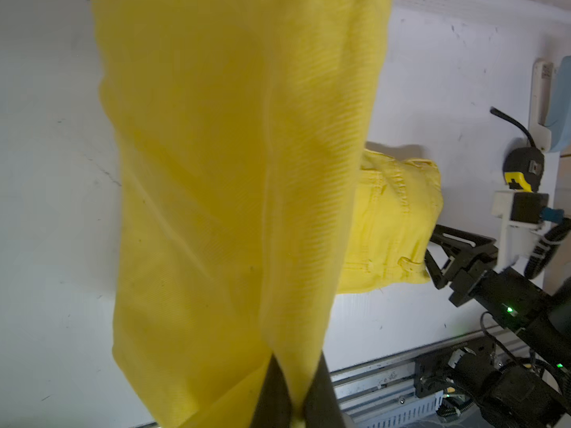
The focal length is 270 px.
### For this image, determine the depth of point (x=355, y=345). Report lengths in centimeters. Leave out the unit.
40.5

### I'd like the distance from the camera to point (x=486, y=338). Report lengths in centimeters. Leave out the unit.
49.6

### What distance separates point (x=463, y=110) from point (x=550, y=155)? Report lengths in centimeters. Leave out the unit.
25.2

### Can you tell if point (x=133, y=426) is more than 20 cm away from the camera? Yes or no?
Yes.

